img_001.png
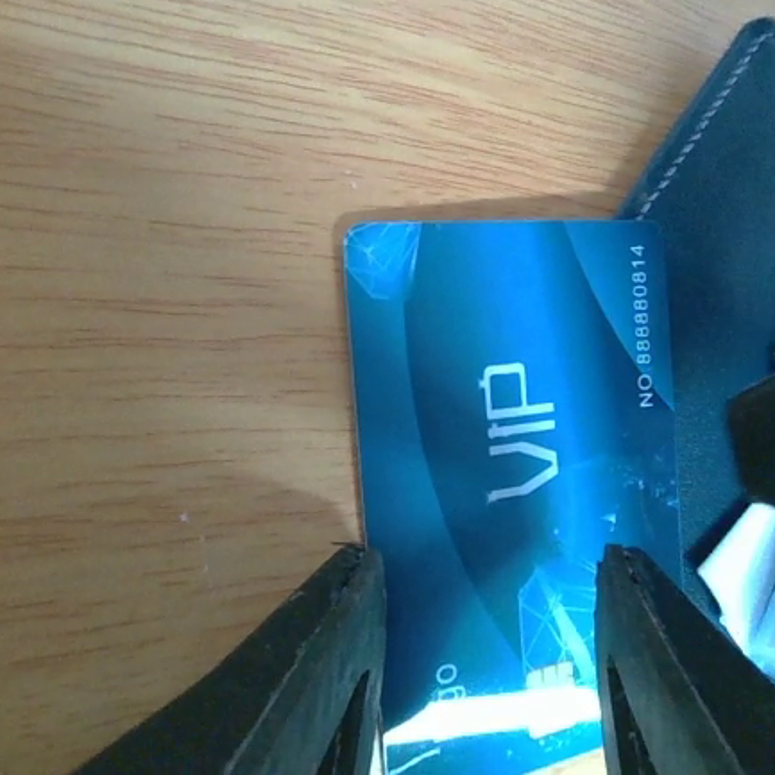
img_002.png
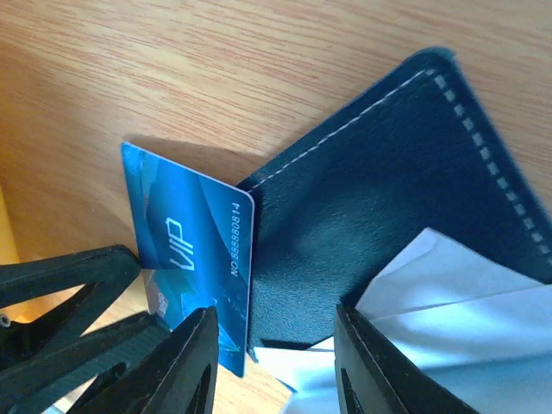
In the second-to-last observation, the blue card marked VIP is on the right.
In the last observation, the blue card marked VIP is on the left.
